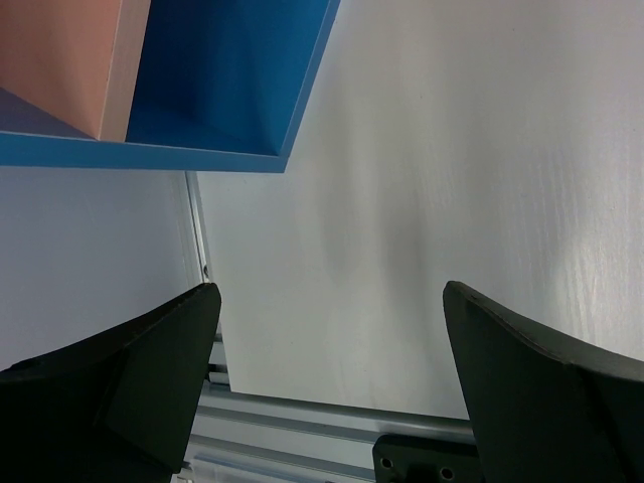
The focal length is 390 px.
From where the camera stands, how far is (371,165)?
0.820 feet

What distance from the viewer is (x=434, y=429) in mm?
255

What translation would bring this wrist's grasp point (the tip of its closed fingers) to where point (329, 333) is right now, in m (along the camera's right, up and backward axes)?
(0.001, -0.046, -0.131)

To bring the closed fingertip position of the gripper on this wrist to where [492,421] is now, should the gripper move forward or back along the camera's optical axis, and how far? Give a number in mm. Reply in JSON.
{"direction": "back", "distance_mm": 46}

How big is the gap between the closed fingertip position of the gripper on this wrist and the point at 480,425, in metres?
0.066

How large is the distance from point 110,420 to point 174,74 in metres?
0.282

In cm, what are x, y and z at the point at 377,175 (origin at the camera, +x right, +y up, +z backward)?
(3.2, 4.2, -24.9)

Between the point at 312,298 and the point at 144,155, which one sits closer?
the point at 144,155

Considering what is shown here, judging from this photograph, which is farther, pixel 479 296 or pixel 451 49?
pixel 451 49

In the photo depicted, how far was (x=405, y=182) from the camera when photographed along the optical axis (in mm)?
242

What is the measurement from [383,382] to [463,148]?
0.160 m

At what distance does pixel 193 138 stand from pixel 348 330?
6.27 inches

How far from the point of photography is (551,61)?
0.654 ft

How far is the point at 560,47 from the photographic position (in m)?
0.197

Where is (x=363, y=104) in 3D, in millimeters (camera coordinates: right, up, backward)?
(23, 87, -246)

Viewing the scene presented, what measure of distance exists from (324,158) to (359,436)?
0.198 meters

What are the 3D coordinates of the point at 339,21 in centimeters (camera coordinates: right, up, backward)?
(0.8, 13.9, -24.6)

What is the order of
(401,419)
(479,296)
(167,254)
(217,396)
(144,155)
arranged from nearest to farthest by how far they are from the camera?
(479,296), (144,155), (401,419), (217,396), (167,254)

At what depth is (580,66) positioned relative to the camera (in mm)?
194

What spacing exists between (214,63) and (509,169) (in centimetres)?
21.0

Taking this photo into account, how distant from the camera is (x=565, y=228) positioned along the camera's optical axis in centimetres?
20.7

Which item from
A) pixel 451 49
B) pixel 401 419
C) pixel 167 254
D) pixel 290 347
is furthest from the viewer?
pixel 167 254

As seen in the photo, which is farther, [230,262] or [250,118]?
[230,262]

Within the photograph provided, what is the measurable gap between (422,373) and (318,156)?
159 mm

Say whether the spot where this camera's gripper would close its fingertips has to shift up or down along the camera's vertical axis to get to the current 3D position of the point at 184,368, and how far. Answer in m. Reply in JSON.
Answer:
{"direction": "down", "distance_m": 0.018}

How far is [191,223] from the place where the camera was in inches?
13.49

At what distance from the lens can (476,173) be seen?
223mm
